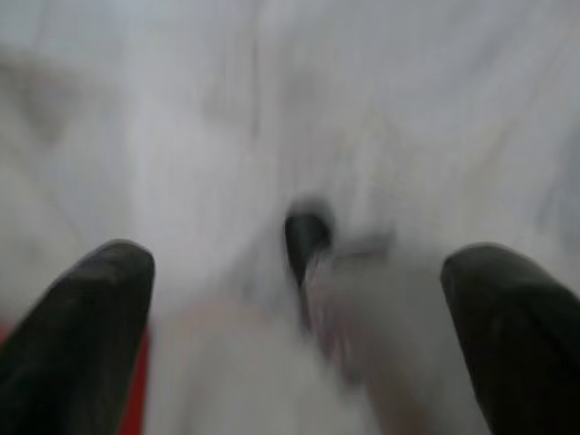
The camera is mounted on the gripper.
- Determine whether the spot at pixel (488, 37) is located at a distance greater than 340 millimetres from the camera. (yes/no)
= yes
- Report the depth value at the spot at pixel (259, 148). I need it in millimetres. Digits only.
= 626
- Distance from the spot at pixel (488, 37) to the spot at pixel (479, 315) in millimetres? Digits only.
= 649
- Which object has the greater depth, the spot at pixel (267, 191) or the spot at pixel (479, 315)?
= spot at pixel (267, 191)
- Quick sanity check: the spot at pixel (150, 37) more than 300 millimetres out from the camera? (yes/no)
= yes
